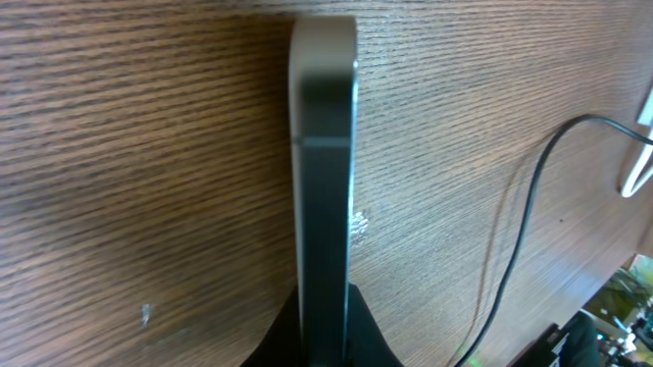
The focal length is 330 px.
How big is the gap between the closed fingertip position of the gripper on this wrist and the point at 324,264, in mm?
44

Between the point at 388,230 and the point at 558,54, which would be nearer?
the point at 388,230

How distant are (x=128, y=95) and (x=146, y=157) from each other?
1.6 cm

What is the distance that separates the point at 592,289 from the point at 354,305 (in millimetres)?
683

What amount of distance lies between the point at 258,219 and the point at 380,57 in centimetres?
6.9

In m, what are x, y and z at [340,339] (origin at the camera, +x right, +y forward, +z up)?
(0.002, 0.063, -0.030)

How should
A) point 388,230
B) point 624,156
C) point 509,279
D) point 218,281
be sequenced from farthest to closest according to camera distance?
1. point 624,156
2. point 509,279
3. point 388,230
4. point 218,281

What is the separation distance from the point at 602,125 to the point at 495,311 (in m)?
0.178

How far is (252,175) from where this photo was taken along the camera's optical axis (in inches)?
4.03

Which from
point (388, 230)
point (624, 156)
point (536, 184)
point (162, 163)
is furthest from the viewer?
point (624, 156)

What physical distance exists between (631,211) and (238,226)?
616 millimetres

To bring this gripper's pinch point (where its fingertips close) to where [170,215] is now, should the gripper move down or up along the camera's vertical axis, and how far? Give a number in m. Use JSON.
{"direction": "up", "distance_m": 0.025}

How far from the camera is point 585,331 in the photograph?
5.137 ft

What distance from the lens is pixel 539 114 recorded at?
0.198m

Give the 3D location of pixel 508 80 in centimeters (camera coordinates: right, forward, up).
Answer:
(9.1, 16.4, 5.2)

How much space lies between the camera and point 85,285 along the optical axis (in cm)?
8.7

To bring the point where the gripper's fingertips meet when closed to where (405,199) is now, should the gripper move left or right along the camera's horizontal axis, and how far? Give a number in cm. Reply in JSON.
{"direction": "right", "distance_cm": 3.7}

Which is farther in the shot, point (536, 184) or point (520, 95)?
point (536, 184)

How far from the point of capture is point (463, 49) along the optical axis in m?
0.136

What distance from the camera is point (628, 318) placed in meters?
1.711

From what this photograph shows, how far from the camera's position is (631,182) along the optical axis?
0.363 m

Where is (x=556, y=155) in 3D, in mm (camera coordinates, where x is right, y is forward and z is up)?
(167, 238, 21)

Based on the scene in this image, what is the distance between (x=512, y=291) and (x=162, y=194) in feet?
1.053

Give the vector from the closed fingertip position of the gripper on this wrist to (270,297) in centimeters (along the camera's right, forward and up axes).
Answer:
(-2.1, 3.2, -1.0)

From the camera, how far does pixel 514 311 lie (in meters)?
0.336

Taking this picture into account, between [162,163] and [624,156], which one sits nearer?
[162,163]

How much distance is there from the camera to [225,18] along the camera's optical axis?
8.1cm
